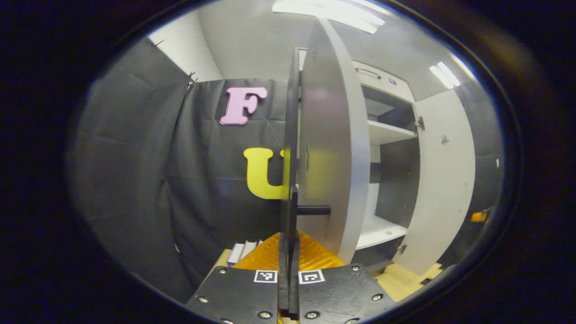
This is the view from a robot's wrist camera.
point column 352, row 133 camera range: 5 in
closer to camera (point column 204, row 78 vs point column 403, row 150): Point column 403, row 150
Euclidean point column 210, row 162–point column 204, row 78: 46 in
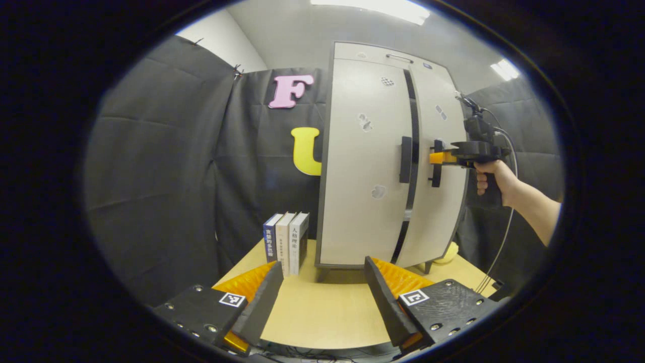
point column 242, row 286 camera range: 3 in
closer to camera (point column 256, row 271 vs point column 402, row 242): Point column 256, row 271
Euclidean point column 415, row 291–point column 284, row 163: 39 in
